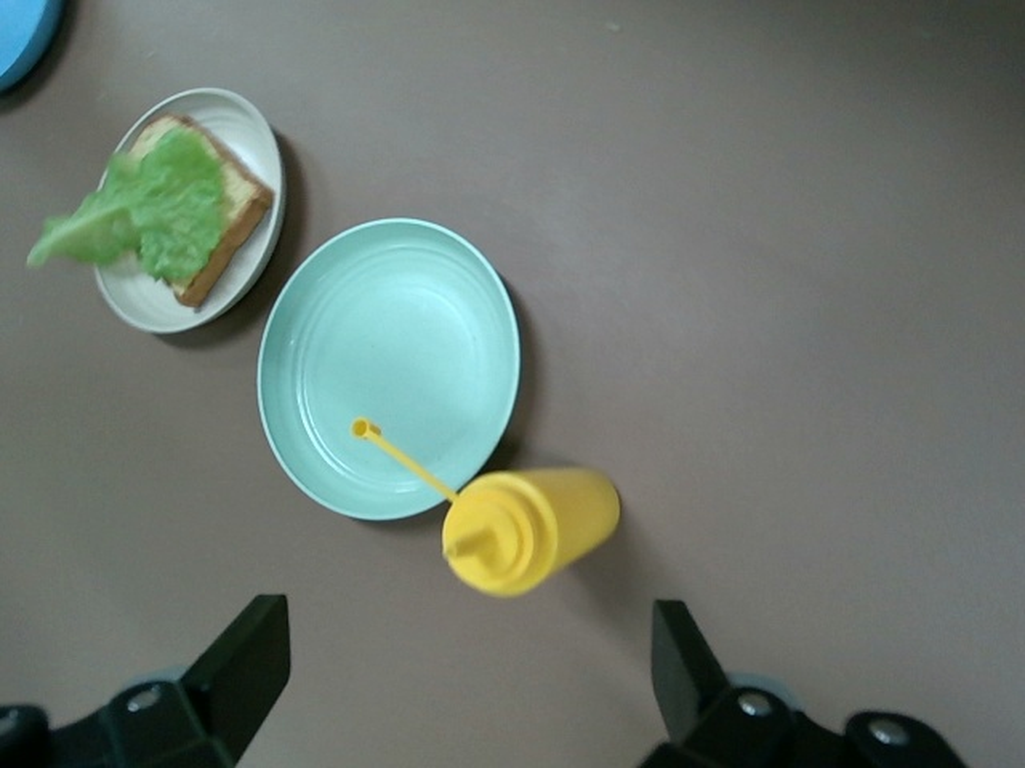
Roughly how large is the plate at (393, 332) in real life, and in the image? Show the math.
True size ≈ 19.7 cm
Edges: (389, 220), (389, 519)
Size in the image = 519 - 220 = 299 px
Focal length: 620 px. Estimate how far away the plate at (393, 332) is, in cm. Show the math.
Depth = focal length × true size / size in the image = 620 × 19.7 / 299 = 40.8 cm
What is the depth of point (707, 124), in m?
0.373
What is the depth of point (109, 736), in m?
0.096
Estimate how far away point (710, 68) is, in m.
0.376
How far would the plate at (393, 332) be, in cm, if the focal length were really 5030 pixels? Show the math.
Depth = focal length × true size / size in the image = 5030 × 19.7 / 299 = 331.4 cm
